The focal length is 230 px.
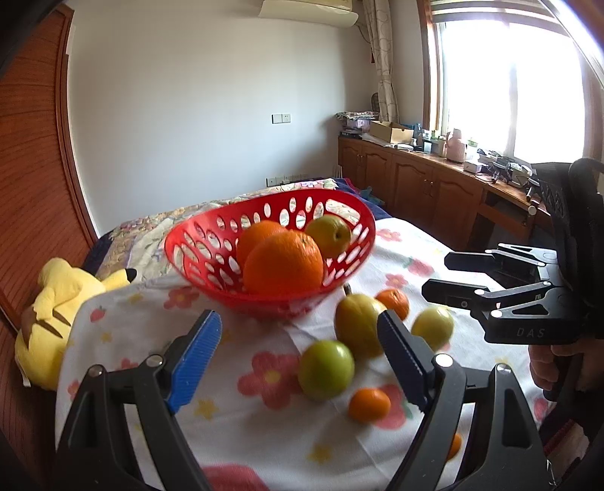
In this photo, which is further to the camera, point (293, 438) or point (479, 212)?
point (479, 212)

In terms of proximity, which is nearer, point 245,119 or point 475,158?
point 475,158

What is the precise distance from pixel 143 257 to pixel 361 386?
0.946 m

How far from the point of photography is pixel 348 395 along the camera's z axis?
0.182m

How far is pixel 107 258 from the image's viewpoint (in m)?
0.760

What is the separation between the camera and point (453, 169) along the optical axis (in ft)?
3.549

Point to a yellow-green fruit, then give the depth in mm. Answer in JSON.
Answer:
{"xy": [328, 234], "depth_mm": 264}

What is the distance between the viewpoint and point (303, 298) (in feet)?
0.589

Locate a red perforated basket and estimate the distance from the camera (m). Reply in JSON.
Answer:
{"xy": [196, 242], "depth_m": 0.286}

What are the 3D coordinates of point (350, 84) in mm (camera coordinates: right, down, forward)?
(489, -1626, 1806)

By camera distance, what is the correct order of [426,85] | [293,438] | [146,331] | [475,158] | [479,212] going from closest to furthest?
[293,438] < [146,331] < [479,212] < [475,158] < [426,85]

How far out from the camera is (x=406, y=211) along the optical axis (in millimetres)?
1570

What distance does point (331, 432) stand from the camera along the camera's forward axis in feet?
0.499

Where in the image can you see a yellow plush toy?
(57, 314)

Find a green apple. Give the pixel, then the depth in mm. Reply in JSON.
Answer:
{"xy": [327, 368], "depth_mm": 164}

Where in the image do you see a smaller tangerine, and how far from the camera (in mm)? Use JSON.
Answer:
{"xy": [369, 404], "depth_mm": 150}

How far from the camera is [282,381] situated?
0.198 m

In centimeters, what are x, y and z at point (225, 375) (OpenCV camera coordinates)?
(-7.5, 12.5, 20.1)

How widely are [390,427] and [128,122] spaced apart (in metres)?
2.217

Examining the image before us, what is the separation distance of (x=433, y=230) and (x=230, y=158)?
171.3 centimetres

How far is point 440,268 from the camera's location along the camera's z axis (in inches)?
13.03

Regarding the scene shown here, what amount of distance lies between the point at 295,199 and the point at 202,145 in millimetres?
1743
